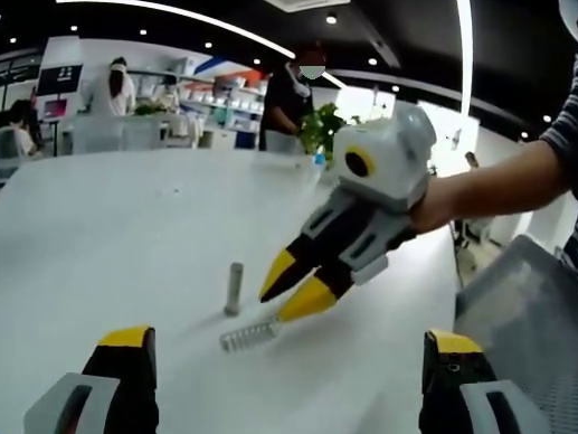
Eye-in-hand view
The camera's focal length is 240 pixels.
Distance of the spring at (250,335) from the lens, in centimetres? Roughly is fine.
I'd say 20 cm.

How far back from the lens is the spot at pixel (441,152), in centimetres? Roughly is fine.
Depth: 383 cm.

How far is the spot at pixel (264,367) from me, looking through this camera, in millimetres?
Close to 169 mm.

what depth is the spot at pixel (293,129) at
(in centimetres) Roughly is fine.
147 cm.

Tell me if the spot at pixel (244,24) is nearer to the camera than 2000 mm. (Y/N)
N.

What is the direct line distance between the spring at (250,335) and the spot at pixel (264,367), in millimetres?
Close to 36 mm.

